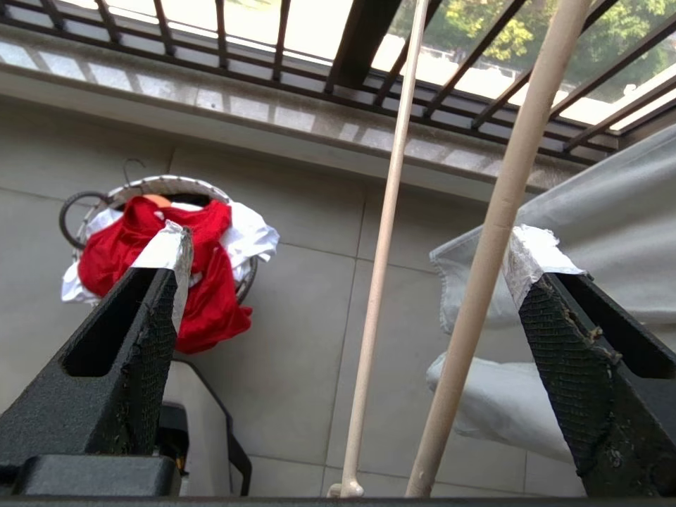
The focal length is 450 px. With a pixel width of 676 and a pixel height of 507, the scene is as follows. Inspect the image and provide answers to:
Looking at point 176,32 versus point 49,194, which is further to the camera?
point 49,194

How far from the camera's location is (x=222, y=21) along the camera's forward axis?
2.945 ft

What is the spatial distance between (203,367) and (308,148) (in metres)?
0.66

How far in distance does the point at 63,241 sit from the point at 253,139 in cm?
59.2

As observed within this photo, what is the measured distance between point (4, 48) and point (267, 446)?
1.17 meters

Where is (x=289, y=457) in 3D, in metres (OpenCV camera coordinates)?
(-0.137, 0.563, 1.253)

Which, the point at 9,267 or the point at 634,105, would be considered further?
the point at 9,267

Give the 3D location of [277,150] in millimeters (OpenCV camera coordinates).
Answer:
(-165, -279, 1237)

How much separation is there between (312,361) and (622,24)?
1.02 m

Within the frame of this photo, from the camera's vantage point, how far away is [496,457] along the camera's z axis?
130.2 centimetres

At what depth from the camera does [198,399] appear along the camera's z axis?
39.12 inches

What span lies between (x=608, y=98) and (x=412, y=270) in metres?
0.64

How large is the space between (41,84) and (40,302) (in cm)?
56.2

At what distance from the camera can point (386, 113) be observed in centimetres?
110.5

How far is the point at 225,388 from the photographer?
1.24m

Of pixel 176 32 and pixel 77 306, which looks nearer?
pixel 176 32

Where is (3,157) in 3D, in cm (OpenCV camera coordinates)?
(-92.3, -26.5, 120.6)

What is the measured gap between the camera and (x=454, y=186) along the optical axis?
1.27 meters

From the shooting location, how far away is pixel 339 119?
1117 millimetres

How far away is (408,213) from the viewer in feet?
4.55

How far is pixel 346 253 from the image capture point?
1.35 m
